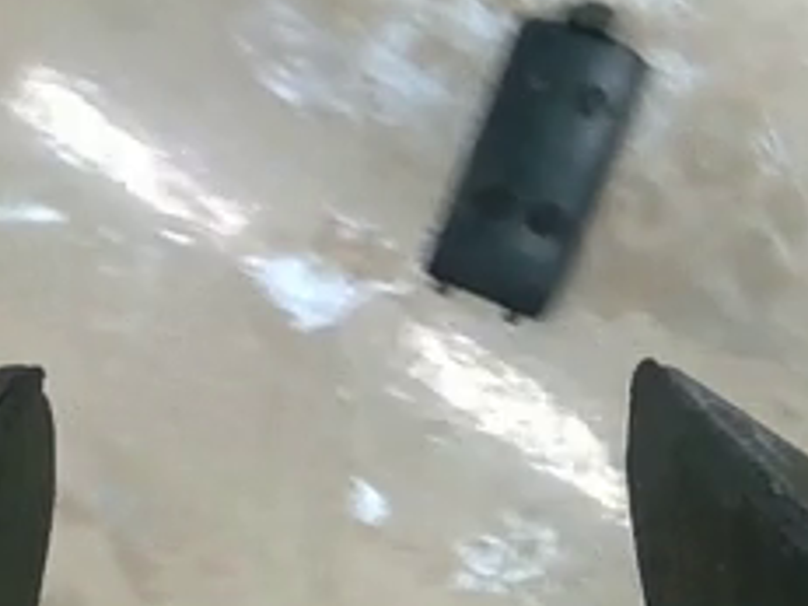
Query: Suppose the small black back cover @ (568, 89) moved straight down the image without any sideways drift. Would it end up in the left half of the frame?
Result: no
Query: Would the small black back cover @ (568, 89) survive a crop that discards the right half of the image?
Result: no
